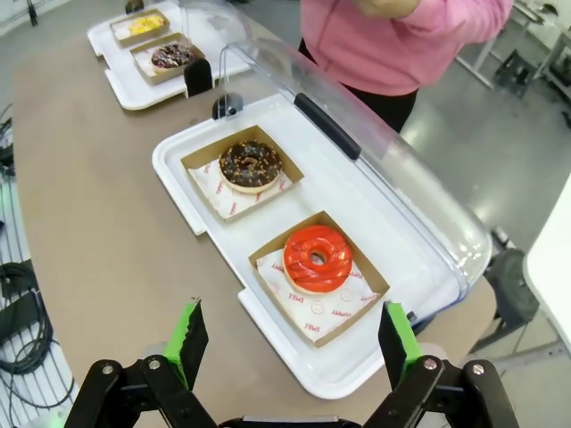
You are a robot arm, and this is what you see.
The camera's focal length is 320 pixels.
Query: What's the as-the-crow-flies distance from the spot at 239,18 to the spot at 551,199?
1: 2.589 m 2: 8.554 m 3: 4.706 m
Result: 1: 2.589 m
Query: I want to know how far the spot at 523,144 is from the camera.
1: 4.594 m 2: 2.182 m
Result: 2: 2.182 m
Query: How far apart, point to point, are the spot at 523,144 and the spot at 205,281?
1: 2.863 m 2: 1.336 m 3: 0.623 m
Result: 1: 2.863 m
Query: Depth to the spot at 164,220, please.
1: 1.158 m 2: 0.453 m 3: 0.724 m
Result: 2: 0.453 m
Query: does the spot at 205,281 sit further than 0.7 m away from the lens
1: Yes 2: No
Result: 2: No
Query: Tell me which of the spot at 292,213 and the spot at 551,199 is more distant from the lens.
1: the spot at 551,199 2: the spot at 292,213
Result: 1: the spot at 551,199
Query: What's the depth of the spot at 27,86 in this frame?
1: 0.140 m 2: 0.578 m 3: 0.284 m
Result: 2: 0.578 m
